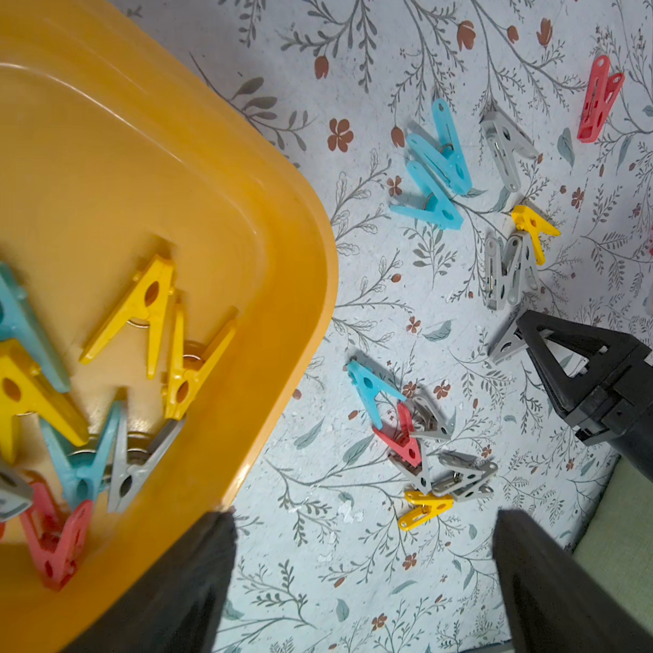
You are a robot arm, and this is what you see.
The approach-axis offset between the TCP and the teal clothespin seen at <368, 384> is 15.0 centimetres.
The axial distance from the jaws to the yellow peg seen at <23, 393> is 5.9 centimetres.
The side-to-side move that centers the gripper on the teal clothespin seen at <368, 384> is 0.4 centimetres to the left.
In the photo, the yellow peg seen at <23, 393> is found to the left of the gripper.
